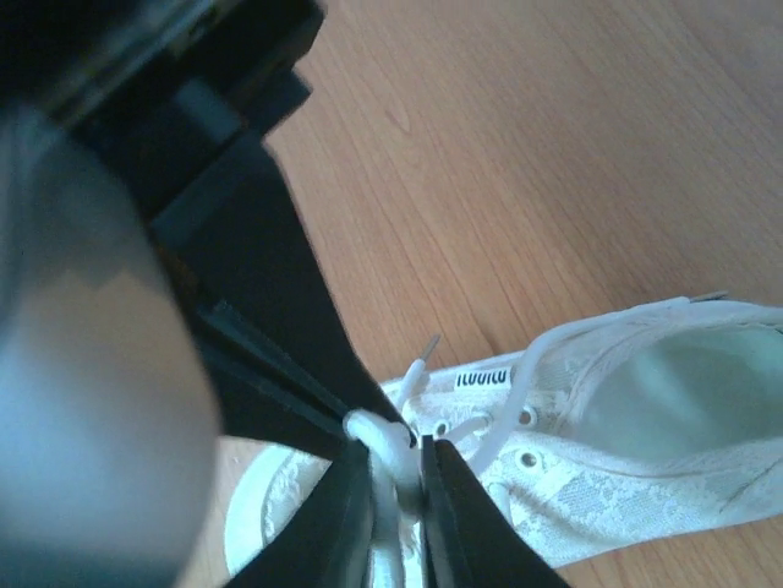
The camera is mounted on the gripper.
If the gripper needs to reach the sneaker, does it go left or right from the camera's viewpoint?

right

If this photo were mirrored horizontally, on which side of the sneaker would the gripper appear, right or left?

right

